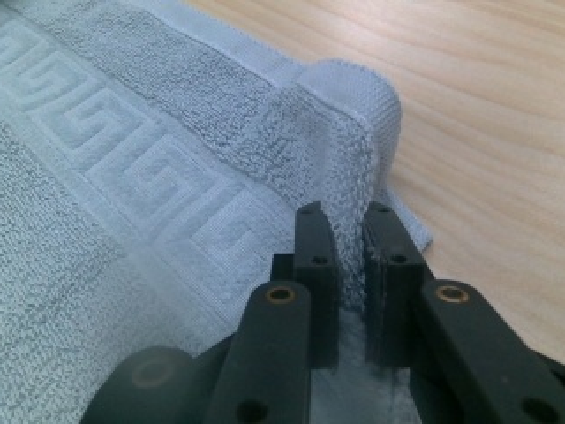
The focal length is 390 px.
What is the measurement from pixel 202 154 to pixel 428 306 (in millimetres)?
128

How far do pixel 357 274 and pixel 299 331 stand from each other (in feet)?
0.110

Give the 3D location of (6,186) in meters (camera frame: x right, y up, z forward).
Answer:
(-0.124, 0.012, 0.180)

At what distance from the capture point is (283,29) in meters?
0.189

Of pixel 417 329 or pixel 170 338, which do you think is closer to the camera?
pixel 417 329

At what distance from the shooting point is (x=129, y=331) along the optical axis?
12.5 cm

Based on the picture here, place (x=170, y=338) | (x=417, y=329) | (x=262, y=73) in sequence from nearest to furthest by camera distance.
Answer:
1. (x=417, y=329)
2. (x=170, y=338)
3. (x=262, y=73)

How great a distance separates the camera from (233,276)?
0.130 metres

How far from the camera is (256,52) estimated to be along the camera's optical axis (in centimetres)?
18.4

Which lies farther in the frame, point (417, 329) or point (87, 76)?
point (87, 76)

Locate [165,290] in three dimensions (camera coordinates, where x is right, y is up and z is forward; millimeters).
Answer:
(-39, -26, 131)

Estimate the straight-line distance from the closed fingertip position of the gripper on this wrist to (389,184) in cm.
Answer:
3.5

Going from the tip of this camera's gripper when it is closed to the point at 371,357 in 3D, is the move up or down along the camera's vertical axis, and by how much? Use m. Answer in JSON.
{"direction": "down", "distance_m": 0.025}

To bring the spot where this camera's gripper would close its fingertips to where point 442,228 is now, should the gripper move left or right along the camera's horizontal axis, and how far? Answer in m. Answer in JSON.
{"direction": "right", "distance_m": 0.037}

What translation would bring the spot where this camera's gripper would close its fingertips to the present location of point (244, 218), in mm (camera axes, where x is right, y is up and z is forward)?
(-31, 4, 36)

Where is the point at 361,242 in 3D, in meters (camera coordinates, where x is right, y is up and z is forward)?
(0.019, -0.008, 0.092)

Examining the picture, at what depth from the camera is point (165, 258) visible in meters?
0.139

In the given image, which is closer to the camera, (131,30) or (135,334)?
(135,334)

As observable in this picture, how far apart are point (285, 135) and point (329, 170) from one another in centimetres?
4.1

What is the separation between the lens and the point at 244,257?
0.134 m

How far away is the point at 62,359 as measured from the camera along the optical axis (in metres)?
0.119

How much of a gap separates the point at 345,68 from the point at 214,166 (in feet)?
0.227

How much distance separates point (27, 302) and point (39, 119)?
0.334 ft

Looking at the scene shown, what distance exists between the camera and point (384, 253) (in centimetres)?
7.9

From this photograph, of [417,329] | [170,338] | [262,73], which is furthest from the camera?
[262,73]

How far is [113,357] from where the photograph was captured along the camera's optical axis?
0.389ft

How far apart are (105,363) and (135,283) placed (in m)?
0.027
